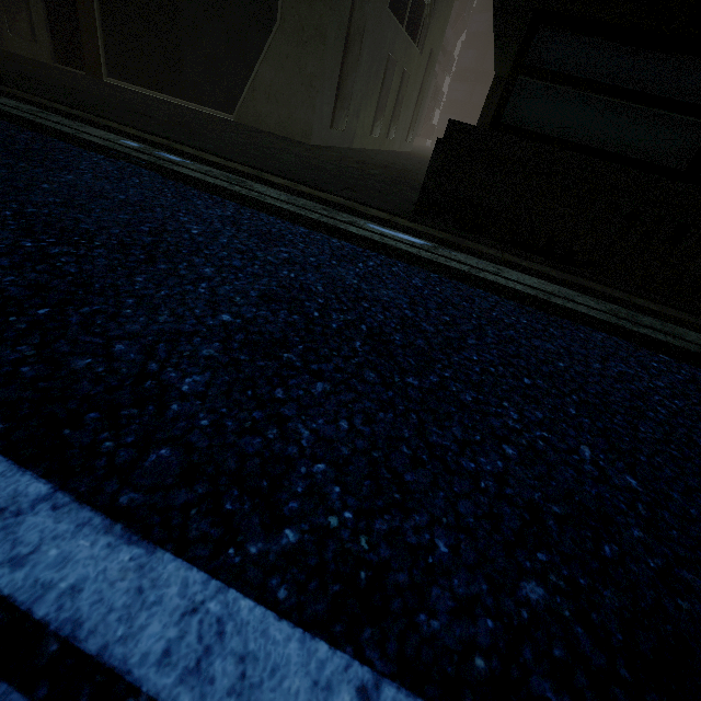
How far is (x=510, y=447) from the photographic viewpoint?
1.26 m

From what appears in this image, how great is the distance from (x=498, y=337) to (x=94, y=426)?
189cm

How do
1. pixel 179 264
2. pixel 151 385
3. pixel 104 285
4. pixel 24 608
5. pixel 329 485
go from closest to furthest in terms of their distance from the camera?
pixel 24 608 → pixel 329 485 → pixel 151 385 → pixel 104 285 → pixel 179 264

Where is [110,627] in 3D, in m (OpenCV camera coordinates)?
(-0.43, 0.49, 0.62)

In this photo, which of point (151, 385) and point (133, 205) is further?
point (133, 205)

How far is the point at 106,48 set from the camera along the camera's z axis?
30.1 ft

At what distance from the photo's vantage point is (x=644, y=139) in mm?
3490

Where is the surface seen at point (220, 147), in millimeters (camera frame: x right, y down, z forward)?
(-1826, -2858, 4930)

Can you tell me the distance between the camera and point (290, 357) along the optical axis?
1393 millimetres

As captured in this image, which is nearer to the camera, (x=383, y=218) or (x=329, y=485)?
(x=329, y=485)

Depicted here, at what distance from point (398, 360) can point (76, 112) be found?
5.91 m

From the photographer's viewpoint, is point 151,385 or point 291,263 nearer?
point 151,385

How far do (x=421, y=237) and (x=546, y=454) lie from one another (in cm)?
287

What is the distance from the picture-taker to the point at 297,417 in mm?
1137

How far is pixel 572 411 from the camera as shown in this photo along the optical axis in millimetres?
1556

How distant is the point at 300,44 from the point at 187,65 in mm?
3146

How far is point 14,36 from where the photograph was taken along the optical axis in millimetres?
9867

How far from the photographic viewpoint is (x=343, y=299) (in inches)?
76.4

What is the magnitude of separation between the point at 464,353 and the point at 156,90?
38.1ft

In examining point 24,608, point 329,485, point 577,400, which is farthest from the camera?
point 577,400

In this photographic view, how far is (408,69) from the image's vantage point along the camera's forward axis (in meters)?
12.9

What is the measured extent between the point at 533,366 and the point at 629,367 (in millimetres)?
768

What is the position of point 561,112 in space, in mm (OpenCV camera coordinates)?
(2172, -2455, 3611)
